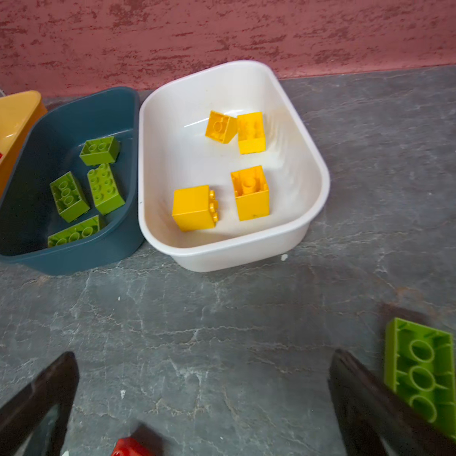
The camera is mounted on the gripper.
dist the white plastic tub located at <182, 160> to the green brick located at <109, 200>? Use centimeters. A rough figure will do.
11 cm
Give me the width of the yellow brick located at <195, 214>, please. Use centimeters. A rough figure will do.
5 cm
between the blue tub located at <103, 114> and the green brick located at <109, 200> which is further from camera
The blue tub
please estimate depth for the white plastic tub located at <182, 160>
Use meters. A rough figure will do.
0.35 m
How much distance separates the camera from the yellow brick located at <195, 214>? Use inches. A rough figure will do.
10 in
